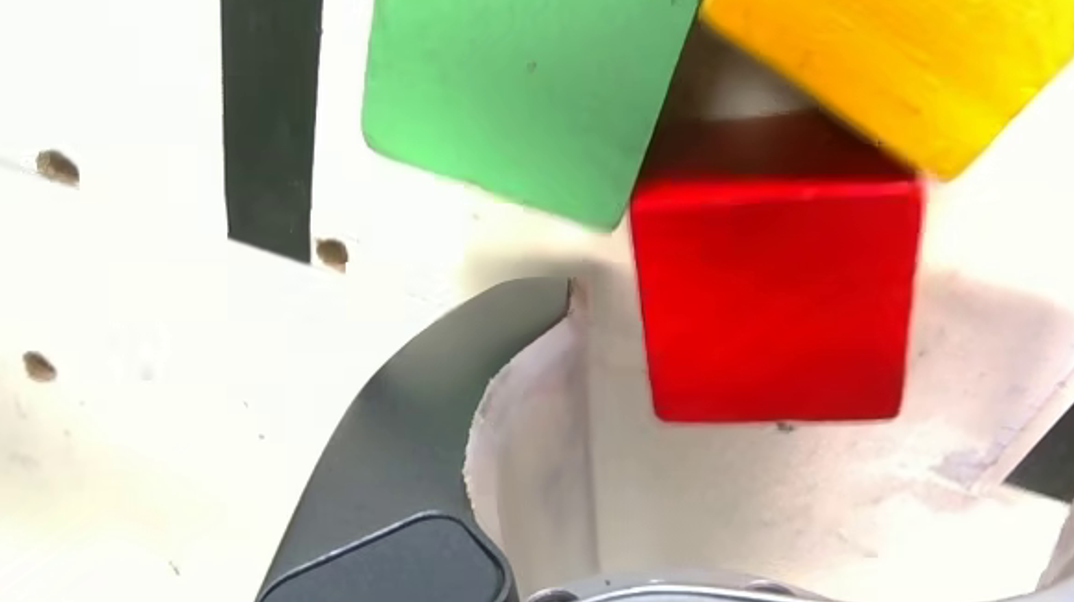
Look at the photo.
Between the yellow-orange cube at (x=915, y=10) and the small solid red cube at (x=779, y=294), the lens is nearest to the yellow-orange cube.
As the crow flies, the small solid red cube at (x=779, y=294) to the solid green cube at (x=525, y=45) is 50 mm.
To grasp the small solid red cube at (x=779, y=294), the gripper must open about 41 mm.
